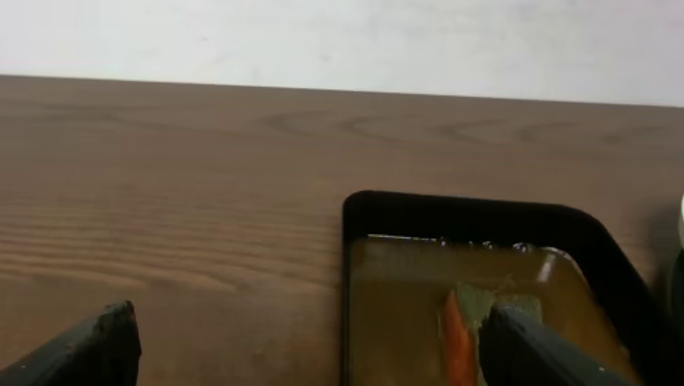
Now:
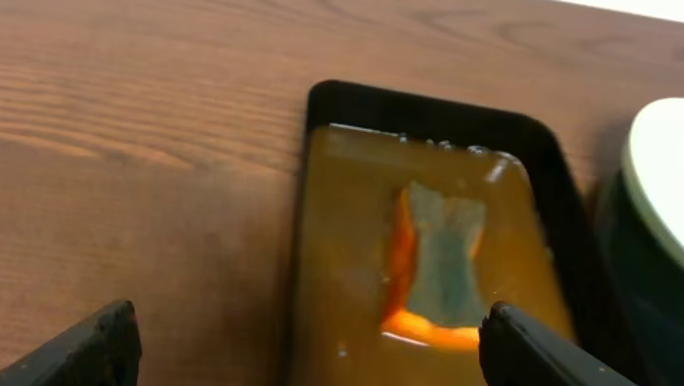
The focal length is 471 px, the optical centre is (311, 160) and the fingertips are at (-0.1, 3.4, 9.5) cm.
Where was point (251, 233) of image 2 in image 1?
[298, 351]
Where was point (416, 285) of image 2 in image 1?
out of view
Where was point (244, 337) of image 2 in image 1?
out of view
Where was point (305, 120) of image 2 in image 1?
[341, 234]
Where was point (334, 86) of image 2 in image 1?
[367, 196]
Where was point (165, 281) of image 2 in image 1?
out of view
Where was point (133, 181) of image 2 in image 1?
[177, 306]
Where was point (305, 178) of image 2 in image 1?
[347, 289]
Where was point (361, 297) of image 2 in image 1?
out of view
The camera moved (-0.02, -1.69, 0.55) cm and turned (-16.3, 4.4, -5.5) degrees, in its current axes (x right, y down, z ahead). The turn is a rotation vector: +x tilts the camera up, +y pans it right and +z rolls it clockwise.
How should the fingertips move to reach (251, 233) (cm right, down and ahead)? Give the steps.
Same point in image 1: (298, 351)
Lens distortion: small
Corrected for the turn = (298, 351) rotated by (16.3, -4.4, 5.5) degrees = (253, 205)
Parallax in y = 205 - 233 = -28 px
Pixels from centre = 205 - 160 = 45 px
Depth = (focal length * move down - pixels from centre * move ahead) / parallax = (471 * (-1.69) - 45 * 0.55) / (-28) = (-795.99 - 24.75) / (-28) = -820.74 / (-28) = 29.3 cm
Right of the camera = (x - centre x) * depth / focal length = (251 - 311) * 29.3 / 471 = -3.7 cm
Down from the camera = (y - centre y) * depth / focal length = (233 - 160) * 29.3 / 471 = 4.5 cm
From the fingertips = (right, down, depth) - fingertips = (-3.7, 4.5, 29.3) - (-0.1, 3.4, 9.5) = (-3.6, 1.1, 19.8) cm
If I closed now, would that point be between the fingertips? no
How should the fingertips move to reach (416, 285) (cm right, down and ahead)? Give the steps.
Same point in image 1: out of view, so can't triangulate
Estimated depth ~ 27.8 cm
Right of the camera = (x - centre x) * depth / focal length = (416 - 311) * 27.8 / 471 = 6.2 cm
Down from the camera = (y - centre y) * depth / focal length = (285 - 160) * 27.8 / 471 = 7.4 cm
From the fingertips = (right, down, depth) - fingertips = (6.2, 7.4, 27.8) - (-0.1, 3.4, 9.5) = (6.3, 4.0, 18.3) cm
If I closed now, would that point be between the fingertips? no
